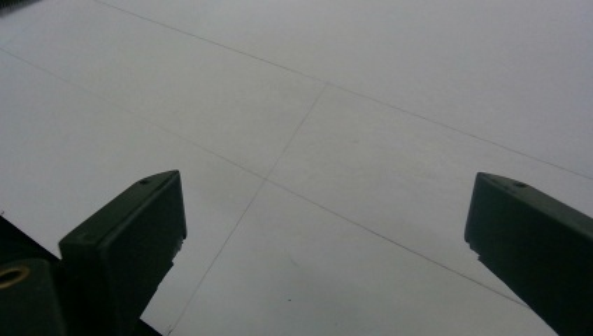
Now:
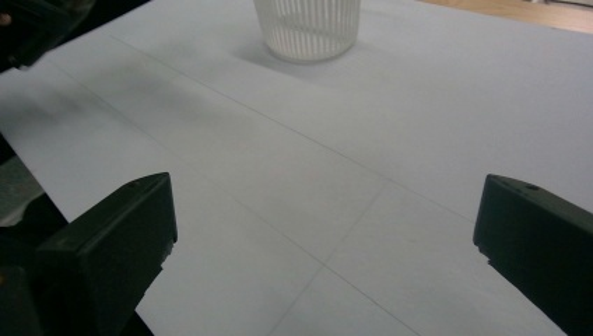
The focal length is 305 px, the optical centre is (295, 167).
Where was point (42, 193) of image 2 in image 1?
out of view
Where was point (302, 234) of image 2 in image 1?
[240, 153]
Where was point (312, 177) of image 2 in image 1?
[245, 92]
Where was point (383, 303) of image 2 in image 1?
[330, 206]
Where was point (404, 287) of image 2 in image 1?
[350, 188]
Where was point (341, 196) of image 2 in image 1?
[278, 108]
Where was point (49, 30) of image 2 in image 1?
out of view
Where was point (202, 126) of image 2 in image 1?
[110, 53]
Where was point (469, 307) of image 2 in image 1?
[412, 195]
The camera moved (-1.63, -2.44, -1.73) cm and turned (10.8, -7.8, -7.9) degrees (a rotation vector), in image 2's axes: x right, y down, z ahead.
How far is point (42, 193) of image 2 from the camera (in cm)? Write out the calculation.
In image 1: out of view, so can't triangulate
Depth by eye: about 30.0 cm
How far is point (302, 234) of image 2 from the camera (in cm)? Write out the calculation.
In image 1: (240, 153)
Lens distortion: small
Without the rotation = (240, 153) rotated by (-10.8, 7.8, 7.9) degrees = (280, 206)
Shift in y = 206 - 234 = -28 px
Pixels from centre = 206 - 167 = 39 px
Depth = (focal length * move down - pixels from centre * move ahead) / shift = (305 * (-2.44) - 39 * (-1.73)) / (-28) = (-744.2 - (-67.47)) / (-28) = -676.73 / (-28) = 24.2 cm
